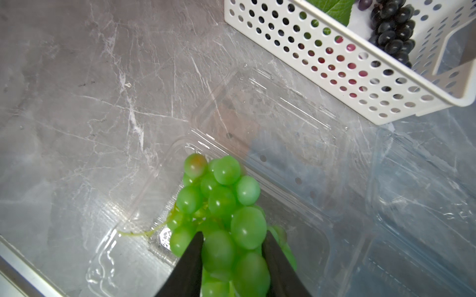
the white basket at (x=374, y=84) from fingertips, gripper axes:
16.1 cm to the right / 6.1 cm up / 13.9 cm forward
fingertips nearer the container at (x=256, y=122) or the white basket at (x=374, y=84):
the container
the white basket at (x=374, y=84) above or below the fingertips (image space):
above
